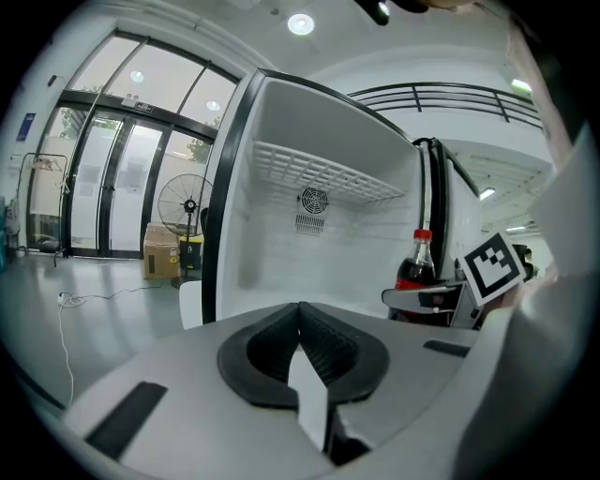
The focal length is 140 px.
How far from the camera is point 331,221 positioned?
0.44 m

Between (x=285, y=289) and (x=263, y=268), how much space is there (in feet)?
0.28

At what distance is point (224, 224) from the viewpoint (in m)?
0.17

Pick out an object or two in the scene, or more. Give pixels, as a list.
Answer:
- white wire shelf (319, 172)

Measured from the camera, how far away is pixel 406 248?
0.28 m

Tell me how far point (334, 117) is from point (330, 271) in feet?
1.36

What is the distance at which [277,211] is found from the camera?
39.0 centimetres

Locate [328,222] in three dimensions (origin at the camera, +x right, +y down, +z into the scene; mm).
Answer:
(92, -44, 433)

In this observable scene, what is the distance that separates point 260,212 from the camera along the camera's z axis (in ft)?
1.24

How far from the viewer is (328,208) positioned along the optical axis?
42.7cm

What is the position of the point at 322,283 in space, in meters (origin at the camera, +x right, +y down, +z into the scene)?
(0.075, 0.152, 0.441)

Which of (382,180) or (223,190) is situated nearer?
(223,190)

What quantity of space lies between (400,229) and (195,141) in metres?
3.43

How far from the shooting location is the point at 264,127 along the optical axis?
9.69 inches

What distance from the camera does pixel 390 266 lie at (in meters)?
0.32

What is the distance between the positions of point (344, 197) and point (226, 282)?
0.39 metres

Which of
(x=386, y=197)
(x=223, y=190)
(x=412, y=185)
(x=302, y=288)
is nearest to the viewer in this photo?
(x=223, y=190)

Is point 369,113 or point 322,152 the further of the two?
point 322,152
